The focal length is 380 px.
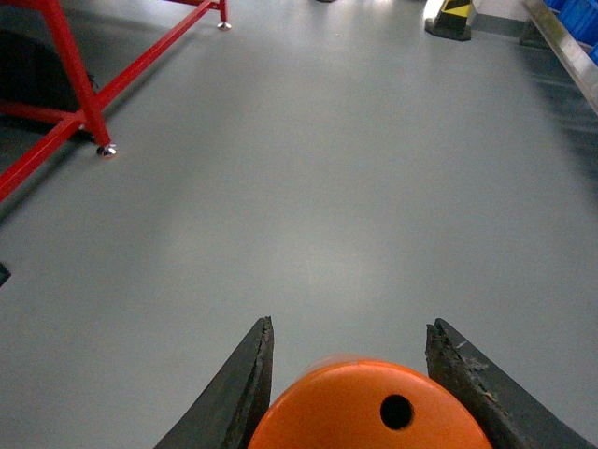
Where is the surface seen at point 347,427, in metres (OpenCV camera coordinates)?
(0.007, 0.034, 0.065)

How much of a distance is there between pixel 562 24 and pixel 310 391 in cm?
269.5

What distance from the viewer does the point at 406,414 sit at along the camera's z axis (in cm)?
6.6

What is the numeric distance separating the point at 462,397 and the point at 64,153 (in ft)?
5.873

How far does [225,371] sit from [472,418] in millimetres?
47

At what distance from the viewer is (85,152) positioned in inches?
60.22

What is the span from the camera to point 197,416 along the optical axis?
0.065m

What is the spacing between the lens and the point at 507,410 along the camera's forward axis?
64 millimetres

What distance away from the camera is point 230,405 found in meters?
0.064

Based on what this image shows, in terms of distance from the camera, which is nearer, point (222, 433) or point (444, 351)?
point (222, 433)

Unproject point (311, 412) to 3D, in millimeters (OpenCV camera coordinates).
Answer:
(1, 33, 68)

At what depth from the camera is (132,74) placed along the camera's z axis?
5.571 feet

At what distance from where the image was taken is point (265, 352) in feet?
0.292

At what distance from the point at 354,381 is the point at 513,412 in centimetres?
2.7

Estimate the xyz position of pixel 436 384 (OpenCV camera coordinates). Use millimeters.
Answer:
(24, 28, 69)

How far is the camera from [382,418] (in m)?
0.065

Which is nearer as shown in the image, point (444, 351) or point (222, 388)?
point (222, 388)

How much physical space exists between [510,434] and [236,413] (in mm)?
46

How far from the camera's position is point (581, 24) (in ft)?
6.303

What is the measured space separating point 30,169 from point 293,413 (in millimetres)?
1528
